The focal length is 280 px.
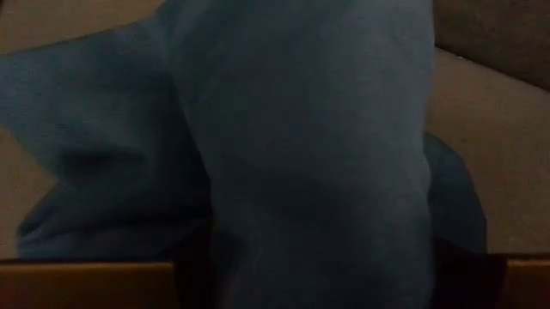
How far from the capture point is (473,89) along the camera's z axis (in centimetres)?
13.7

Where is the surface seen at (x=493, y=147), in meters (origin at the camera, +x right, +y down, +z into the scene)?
(0.108, -0.003, 0.135)

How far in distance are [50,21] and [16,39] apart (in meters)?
0.018

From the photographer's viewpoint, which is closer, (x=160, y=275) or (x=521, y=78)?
(x=160, y=275)

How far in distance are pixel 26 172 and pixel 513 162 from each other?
235mm

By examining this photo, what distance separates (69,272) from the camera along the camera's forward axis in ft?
0.116

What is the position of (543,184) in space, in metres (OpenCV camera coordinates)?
(0.132, 0.015, 0.135)

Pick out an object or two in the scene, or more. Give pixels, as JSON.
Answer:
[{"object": "dark teal cloth", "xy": [318, 129]}]

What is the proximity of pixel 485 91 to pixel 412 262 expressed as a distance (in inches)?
4.77

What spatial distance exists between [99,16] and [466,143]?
0.634ft

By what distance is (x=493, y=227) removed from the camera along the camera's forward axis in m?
0.133

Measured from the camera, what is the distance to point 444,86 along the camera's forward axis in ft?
0.449

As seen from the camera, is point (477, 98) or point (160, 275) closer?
point (160, 275)

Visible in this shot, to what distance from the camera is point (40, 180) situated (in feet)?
0.428

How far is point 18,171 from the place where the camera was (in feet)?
0.430

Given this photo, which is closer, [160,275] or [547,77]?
[160,275]

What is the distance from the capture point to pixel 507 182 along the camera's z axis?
0.442ft

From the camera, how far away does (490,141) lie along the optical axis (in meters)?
0.136
